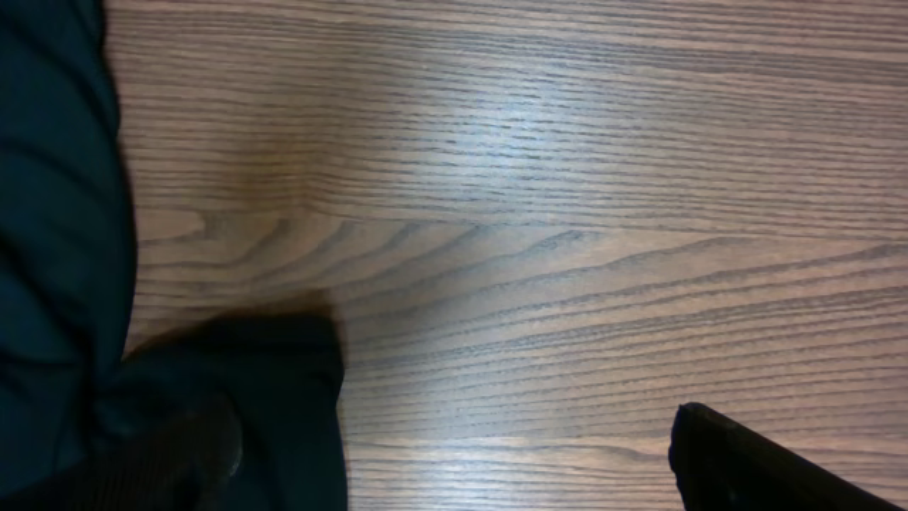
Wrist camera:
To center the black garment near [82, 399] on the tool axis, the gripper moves 0.17 m left and 0.08 m down.
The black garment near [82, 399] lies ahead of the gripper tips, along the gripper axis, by 0.09 m.
